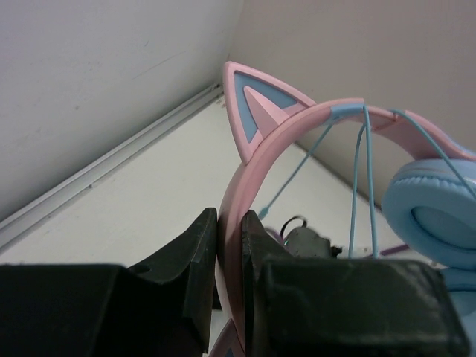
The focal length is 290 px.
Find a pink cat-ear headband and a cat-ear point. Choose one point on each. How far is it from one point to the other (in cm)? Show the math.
Pink cat-ear headband: pixel (270, 114), depth ≈ 14.4 cm
Cat-ear point: pixel (262, 102), depth ≈ 14.3 cm
Difference across the image ≈ 0.7 cm
Depth difference = 14.4 − 14.3 = 0.1 cm
Straight-line distance = √(difference across the image² + depth difference²) = √(0.7² + 0.1²) = 0.7 cm
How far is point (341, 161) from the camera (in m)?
0.897
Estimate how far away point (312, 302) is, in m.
0.032
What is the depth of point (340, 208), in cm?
79.7
